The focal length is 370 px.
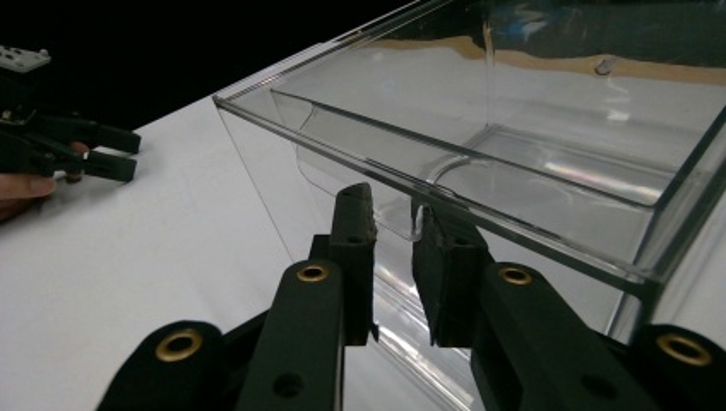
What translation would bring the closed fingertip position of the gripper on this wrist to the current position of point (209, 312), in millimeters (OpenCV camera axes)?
(-99, 57, 106)

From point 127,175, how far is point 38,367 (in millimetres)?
195

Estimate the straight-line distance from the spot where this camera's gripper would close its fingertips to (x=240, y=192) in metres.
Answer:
0.23

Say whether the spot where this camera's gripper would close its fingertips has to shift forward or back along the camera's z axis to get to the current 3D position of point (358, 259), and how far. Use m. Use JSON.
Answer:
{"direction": "back", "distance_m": 0.035}

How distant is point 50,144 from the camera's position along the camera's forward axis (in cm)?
32.4

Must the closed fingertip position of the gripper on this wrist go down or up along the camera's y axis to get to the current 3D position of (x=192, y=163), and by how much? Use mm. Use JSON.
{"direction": "up", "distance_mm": 48}

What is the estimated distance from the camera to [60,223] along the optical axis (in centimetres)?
33.7

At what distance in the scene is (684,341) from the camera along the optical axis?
5.7cm

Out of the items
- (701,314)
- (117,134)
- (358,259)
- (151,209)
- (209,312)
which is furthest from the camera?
(117,134)

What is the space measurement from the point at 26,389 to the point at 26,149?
20.5cm

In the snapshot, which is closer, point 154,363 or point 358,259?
point 154,363

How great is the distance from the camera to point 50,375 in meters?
0.21

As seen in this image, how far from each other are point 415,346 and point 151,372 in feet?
0.47

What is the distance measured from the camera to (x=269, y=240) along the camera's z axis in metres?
0.26

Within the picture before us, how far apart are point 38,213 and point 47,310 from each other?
16.5 cm

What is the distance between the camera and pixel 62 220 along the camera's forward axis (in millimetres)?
342

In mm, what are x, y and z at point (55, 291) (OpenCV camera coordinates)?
(-219, 62, 263)

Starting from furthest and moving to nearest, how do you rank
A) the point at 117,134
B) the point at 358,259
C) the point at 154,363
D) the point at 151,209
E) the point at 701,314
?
the point at 117,134 → the point at 151,209 → the point at 701,314 → the point at 358,259 → the point at 154,363

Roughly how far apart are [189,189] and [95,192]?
0.384ft

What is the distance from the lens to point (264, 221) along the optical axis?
0.27 meters

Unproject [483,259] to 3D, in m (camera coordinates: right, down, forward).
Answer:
(0.025, 0.011, 0.076)

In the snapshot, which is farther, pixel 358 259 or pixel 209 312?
pixel 209 312

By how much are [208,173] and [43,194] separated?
148 mm

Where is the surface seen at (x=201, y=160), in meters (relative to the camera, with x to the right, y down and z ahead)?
(-0.163, -0.046, 0.377)

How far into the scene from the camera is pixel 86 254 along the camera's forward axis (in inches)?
11.44

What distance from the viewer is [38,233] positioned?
33.2cm
